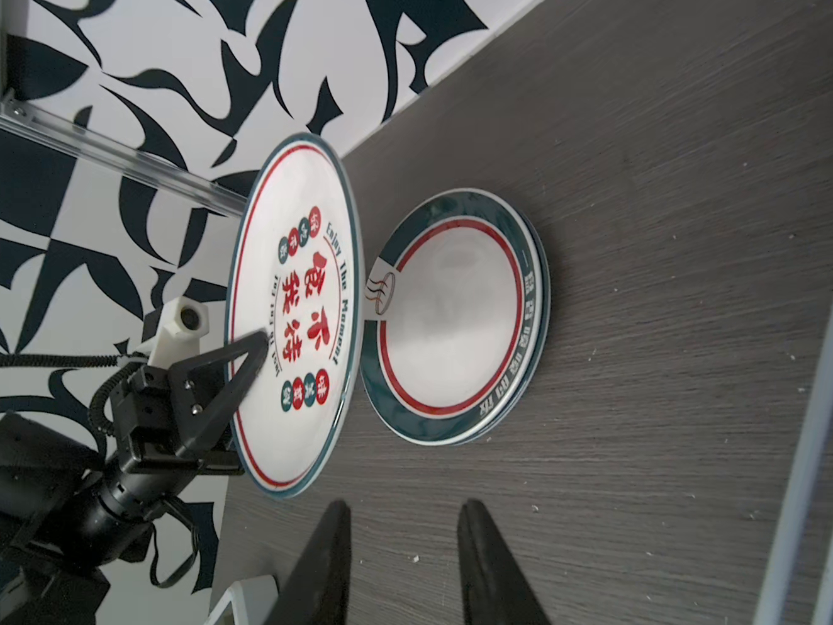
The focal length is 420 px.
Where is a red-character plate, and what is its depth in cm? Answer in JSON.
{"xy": [297, 253], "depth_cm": 28.2}
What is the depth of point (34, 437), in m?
0.292
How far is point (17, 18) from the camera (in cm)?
47.8
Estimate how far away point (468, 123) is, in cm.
43.0
